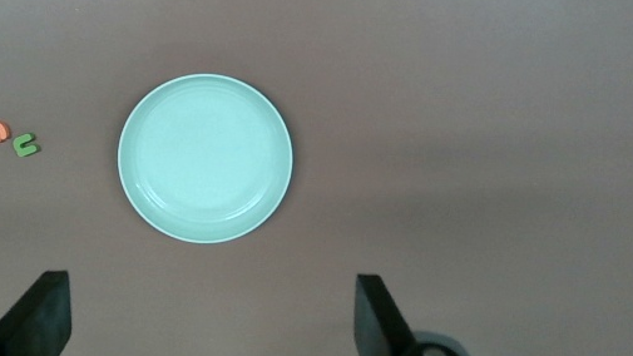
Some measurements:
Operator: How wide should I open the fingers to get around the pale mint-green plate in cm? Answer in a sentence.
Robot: The pale mint-green plate is roughly 19.7cm across.
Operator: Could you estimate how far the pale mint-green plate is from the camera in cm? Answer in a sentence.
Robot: The distance from the camera to the pale mint-green plate is 57.1cm.
